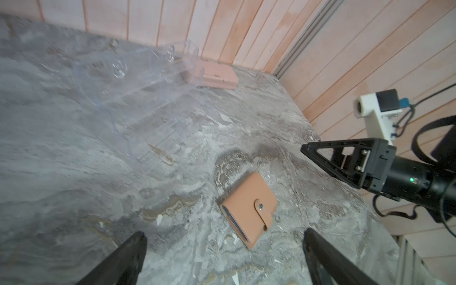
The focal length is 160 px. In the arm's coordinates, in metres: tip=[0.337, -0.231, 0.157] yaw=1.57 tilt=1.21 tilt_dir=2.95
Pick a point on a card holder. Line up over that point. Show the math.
Card holder: pixel (249, 207)
Where the gripper would land: (170, 262)
Offset right in the picture ≈ 0.111 m
Offset up in the picture ≈ 0.074 m
Picture right, in the arm's axes = (cos(yaw), sin(yaw)) = (cos(1.57), sin(1.57)) = (0.001, 1.000)
Picture up, in the arm's axes = (-sin(yaw), cos(yaw)) = (-1.000, 0.001)
Move = offset right × picture right + offset up × picture up = 0.111 × (0.001, 1.000) + 0.074 × (-1.000, 0.001) = (-0.074, 0.111) m
New position = tip + move = (0.337, -0.231) + (-0.074, 0.111) = (0.263, -0.120) m
Distance to move = √((-0.074)² + 0.111²) = 0.133 m
Lined up before moving (within 0.02 m)? 0.133 ≥ 0.02, so no
